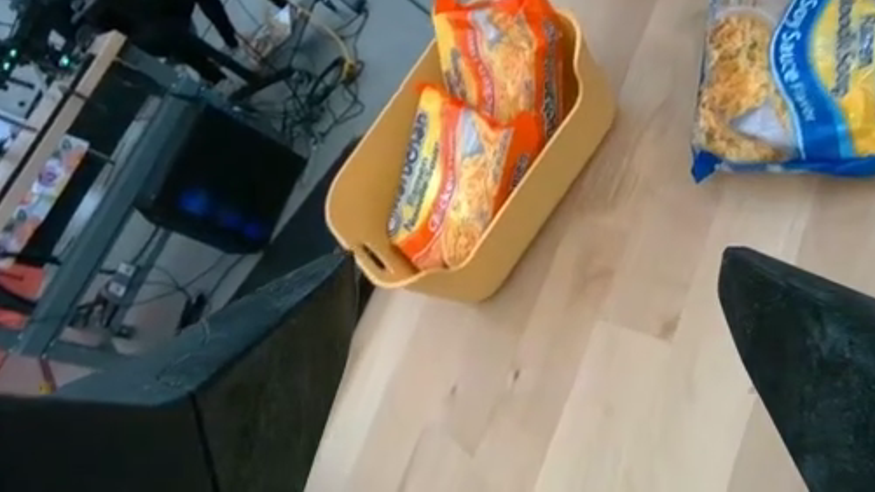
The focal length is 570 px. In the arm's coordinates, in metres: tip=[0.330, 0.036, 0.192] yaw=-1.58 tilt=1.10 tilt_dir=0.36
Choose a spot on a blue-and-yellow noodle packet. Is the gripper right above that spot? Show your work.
Blue-and-yellow noodle packet: pixel (821, 91)
Going straight down, the gripper lands at: (784, 452)
Offset right in the picture ~ 0.068 m
Offset up in the picture ~ 0.150 m
Picture right, in the arm's axes = (cos(yaw), sin(yaw)) = (cos(-1.58), sin(-1.58)) = (-0.009, -1.000)
Picture up, in the arm's axes = (-sin(yaw), cos(yaw)) = (1.000, -0.009)
Move = offset right * picture right + offset up * picture up = 0.068 * (-0.009, -1.000) + 0.150 * (1.000, -0.009) = (0.149, -0.069) m
Goal = tip + move = (0.330, 0.036) + (0.149, -0.069) = (0.479, -0.033) m
Distance to move = sqrt(0.149**2 + (-0.069)**2) = 0.164 m
Lined up (within 0.02 m)? 0.164 >= 0.02, so no
